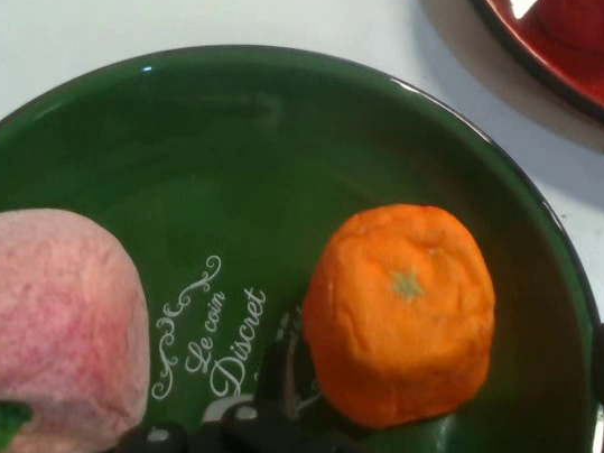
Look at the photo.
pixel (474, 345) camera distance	19.0 cm
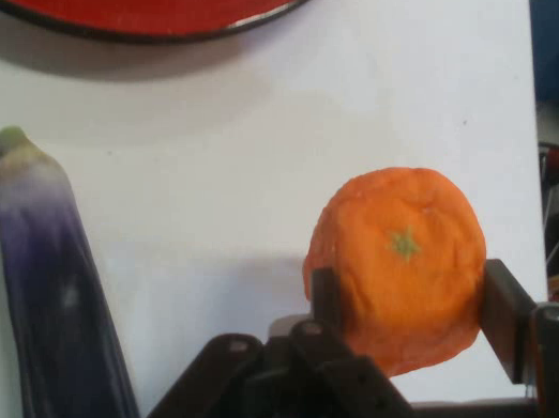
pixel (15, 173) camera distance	25.7 cm
